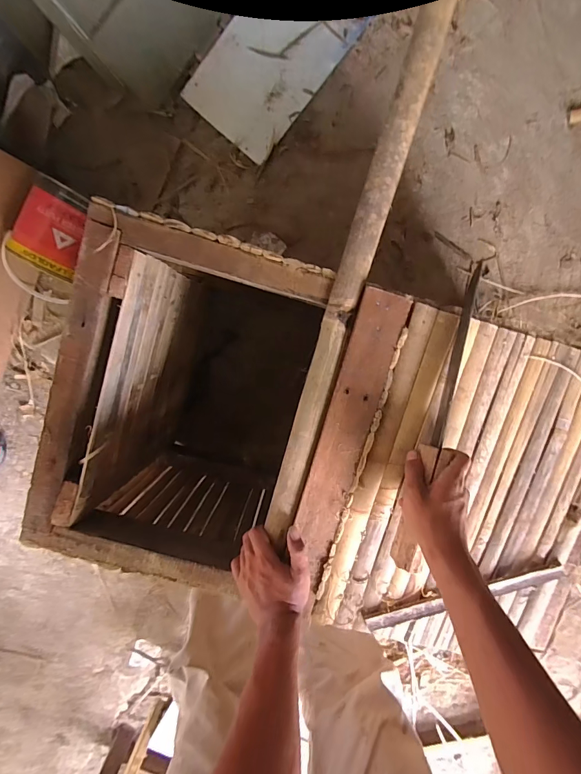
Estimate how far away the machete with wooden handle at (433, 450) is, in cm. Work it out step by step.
Edges: (476, 265), (409, 572)
True size ≈ 39.7 cm
Size in pixels = √((476 - 409)² + (572 - 265)²) = 314 px
Focal length ≈ 360 px
Depth = focal length · true size / size in pixels = 360 · 39.7 / 314 = 45.5 cm
